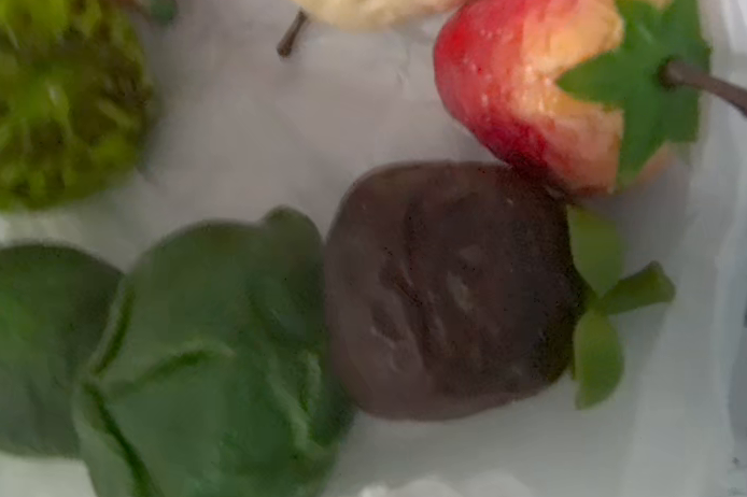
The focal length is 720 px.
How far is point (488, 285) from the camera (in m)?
0.143
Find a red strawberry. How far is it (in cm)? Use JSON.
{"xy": [571, 58], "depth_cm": 14.4}
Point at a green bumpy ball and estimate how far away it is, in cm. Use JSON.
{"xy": [17, 99], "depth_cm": 20.3}
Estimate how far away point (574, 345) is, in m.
0.152
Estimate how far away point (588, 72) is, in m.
0.143
